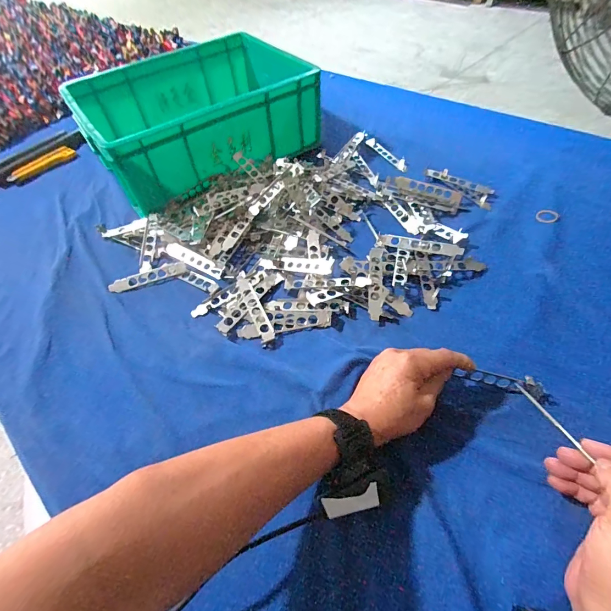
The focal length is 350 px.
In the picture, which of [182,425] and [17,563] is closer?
[17,563]

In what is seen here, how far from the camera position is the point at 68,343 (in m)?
0.49

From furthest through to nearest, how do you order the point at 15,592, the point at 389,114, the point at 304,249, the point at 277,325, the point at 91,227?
the point at 389,114 > the point at 91,227 > the point at 304,249 > the point at 277,325 > the point at 15,592

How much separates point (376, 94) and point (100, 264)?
0.78 m

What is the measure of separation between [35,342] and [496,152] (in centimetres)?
85.5

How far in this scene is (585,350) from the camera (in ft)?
1.38

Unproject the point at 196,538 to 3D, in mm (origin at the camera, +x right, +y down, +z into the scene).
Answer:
(-65, 140, 213)

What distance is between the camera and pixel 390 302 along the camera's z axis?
48.5cm

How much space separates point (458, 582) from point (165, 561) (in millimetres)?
247

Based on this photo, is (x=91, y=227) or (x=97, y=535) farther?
(x=91, y=227)

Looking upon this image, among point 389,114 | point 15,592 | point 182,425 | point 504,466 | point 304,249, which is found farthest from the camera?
point 389,114

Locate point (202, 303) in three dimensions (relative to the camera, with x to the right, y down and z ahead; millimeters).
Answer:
(-149, -4, 509)

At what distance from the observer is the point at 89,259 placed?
23.61 inches

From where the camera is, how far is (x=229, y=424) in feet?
1.32

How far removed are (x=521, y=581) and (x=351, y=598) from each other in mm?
140

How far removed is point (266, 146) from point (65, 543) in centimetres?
66.7

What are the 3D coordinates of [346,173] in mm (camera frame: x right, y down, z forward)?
(77, -246, 659)

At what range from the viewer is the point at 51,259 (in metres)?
0.60

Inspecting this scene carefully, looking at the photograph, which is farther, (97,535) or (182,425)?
(182,425)

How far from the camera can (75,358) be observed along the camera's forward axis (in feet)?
1.56

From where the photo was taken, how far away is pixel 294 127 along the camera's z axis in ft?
2.26

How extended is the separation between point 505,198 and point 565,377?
0.33 m

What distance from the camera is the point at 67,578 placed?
15.8 centimetres
